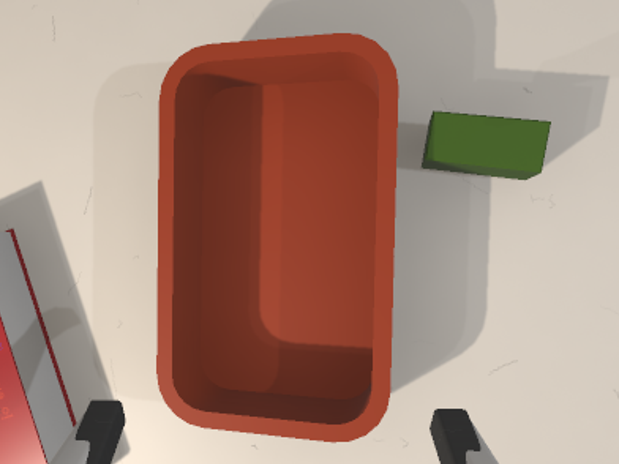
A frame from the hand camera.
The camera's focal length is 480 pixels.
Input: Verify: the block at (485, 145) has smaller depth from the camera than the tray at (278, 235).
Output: Yes
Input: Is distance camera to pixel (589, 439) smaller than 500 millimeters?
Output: Yes
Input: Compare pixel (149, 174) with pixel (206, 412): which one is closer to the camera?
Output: Pixel (206, 412)
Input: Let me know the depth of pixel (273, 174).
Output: Approx. 228 millimeters
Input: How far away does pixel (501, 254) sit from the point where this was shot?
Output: Approx. 215 millimeters
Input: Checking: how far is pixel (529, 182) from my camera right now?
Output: Approx. 214 millimeters
